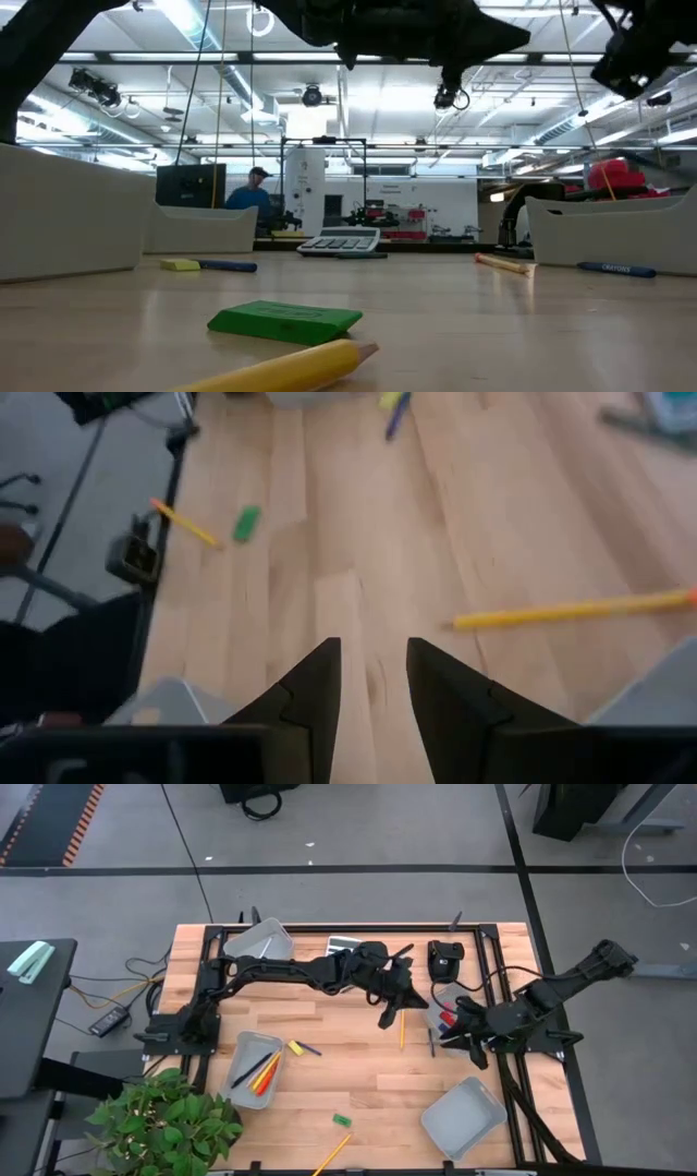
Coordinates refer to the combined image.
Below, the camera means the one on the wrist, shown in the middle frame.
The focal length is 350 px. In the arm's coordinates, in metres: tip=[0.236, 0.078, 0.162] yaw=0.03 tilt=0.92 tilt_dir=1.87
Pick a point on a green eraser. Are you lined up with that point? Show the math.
Green eraser: pixel (248, 524)
Going straight down, the gripper lands at: (441, 731)
Error right in the image ≈ -0.194 m
Error up in the image ≈ 0.236 m
Image right, in the arm's axes = (cos(yaw), sin(yaw)) = (cos(0.03), sin(0.03)) = (1.000, 0.030)
Image up, in the arm's axes = (-sin(yaw), cos(yaw)) = (-0.030, 1.000)
Move = error right × image right + error up × image up = -0.194 × (1.000, 0.030) + 0.236 × (-0.030, 1.000) = (-0.201, 0.230) m
Goal = tip + move = (0.236, 0.078) + (-0.201, 0.230) = (0.035, 0.308) m
Distance to move = √((-0.201)² + 0.230²) = 0.305 m
Lined up (within 0.02 m)? 0.305 ≥ 0.02, so no
